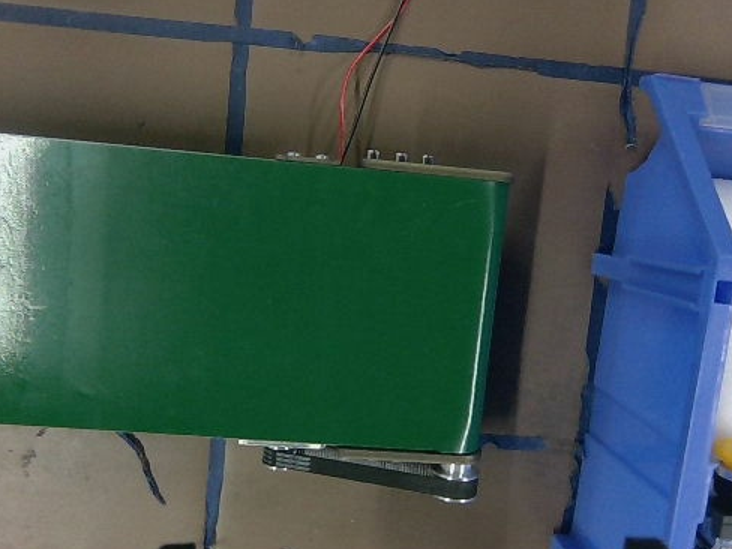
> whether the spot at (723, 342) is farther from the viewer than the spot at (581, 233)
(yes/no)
no
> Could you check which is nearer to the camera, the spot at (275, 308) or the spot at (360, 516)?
That's the spot at (275, 308).
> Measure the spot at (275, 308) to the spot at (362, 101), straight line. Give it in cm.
About 14.3 centimeters, straight-line.
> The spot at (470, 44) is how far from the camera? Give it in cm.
It's roughly 42.8 centimeters from the lens.
